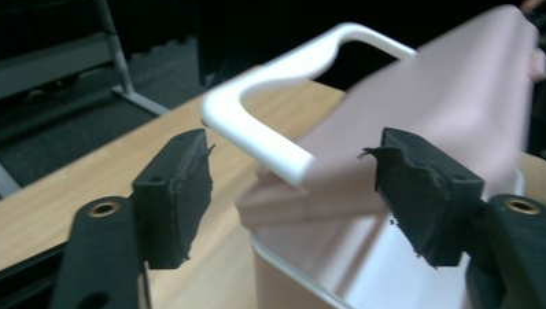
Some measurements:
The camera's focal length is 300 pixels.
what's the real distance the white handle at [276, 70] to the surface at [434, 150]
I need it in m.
0.127 meters
